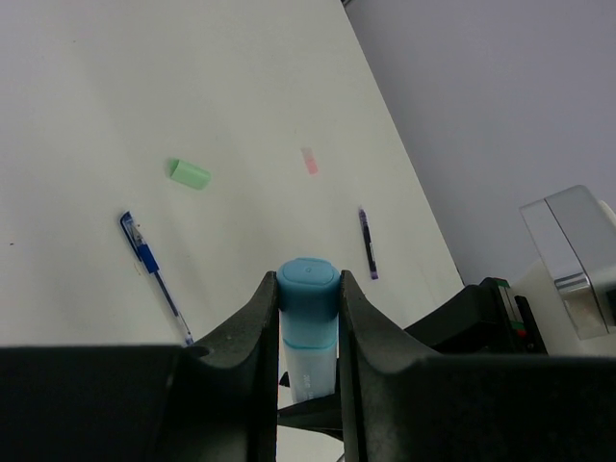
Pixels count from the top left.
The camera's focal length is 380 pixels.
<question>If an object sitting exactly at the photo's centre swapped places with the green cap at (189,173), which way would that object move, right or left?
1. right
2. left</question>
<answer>2</answer>
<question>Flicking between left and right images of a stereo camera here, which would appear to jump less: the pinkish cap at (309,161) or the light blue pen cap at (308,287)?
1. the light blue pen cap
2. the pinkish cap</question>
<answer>2</answer>
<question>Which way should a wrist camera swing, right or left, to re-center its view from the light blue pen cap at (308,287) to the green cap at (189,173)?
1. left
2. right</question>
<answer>1</answer>
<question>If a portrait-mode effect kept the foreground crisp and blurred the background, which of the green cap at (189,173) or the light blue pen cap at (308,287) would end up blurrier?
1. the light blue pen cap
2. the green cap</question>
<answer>2</answer>
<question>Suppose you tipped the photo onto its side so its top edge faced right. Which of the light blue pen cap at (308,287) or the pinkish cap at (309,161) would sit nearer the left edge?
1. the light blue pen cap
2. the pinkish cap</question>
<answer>1</answer>
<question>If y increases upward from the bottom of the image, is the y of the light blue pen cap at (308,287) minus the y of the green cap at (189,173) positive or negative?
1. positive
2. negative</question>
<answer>2</answer>
